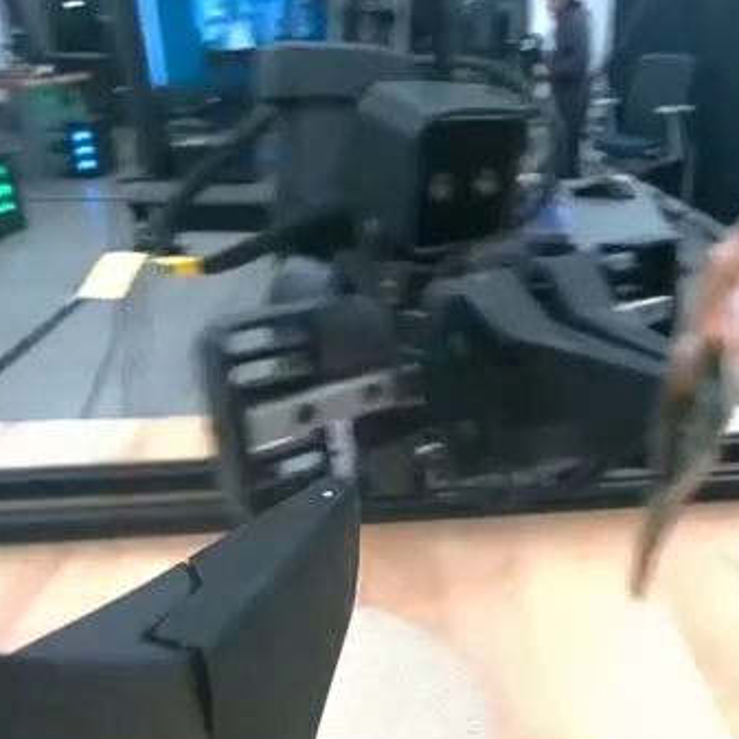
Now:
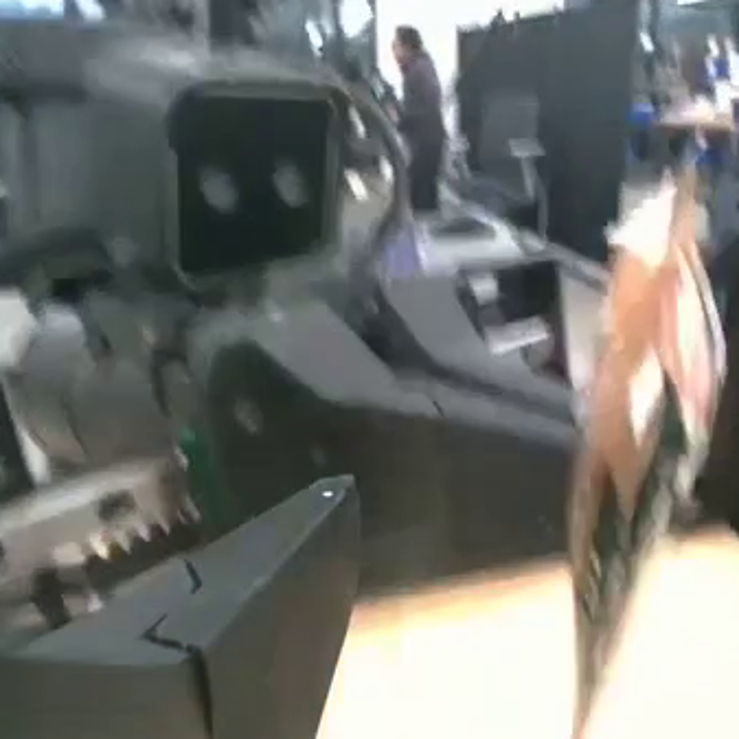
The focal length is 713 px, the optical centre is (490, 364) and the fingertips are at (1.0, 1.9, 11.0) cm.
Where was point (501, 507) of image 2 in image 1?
[620, 421]
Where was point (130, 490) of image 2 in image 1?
[377, 382]
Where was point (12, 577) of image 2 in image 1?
[319, 426]
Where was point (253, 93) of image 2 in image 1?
[469, 117]
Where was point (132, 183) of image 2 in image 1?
[385, 183]
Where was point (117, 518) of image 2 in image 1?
[371, 399]
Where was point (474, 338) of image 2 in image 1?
[611, 302]
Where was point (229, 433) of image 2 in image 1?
[447, 353]
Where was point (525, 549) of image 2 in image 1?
[635, 457]
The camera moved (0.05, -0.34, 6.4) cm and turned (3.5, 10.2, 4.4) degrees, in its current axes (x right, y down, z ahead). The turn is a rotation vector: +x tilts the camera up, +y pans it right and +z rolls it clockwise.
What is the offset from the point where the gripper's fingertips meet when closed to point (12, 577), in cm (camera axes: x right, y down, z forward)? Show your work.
Match in image 1: (319, 426)
Lens distortion: small
Without the rotation = (319, 426) rotated by (-3.5, -10.2, -4.4) degrees = (183, 494)
Disparity in x = 183 - 12 = 171 px
Pixels from centre = 183 - 490 = -307 px
Depth = (focal length * move right - pixels from centre * move ahead) / disparity = (713 * 0.05 - (-307) * 6.4) / 171 = (35.65 - (-1964.8)) / 171 = 2000.45 / 171 = 11.7 cm
Right of the camera ≈ -8.0 cm
Down from the camera ≈ 3.5 cm
Offset = (right, down, depth) - fingertips = (-8.0, 3.5, 11.7) - (1.0, 1.9, 11.0) = (-9.0, 1.6, 0.7) cm
Would closing now pinch that exact spot? no
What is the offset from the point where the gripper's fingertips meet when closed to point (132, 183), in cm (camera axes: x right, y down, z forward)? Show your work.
Match in image 1: (385, 183)
Lens distortion: small
Without the rotation = (385, 183) rotated by (-3.5, -10.2, -4.4) degrees = (240, 236)
Disparity in x = 240 - 132 = 108 px
Pixels from centre = 240 - 490 = -250 px
Depth = (focal length * move right - pixels from centre * move ahead) / disparity = (713 * 0.05 - (-250) * 6.4) / 108 = (35.65 - (-1600)) / 108 = 1635.65 / 108 = 15.1 cm
Right of the camera = (x - centre x) * depth / focal length = (132 - 490) * 15.1 / 713 = -7.6 cm
Down from the camera = (y - centre y) * depth / focal length = (183 - 364) * 15.1 / 713 = -3.8 cm
Offset = (right, down, depth) - fingertips = (-7.6, -3.8, 15.1) - (1.0, 1.9, 11.0) = (-8.6, -5.7, 4.1) cm
Would closing now pinch that exact spot? no
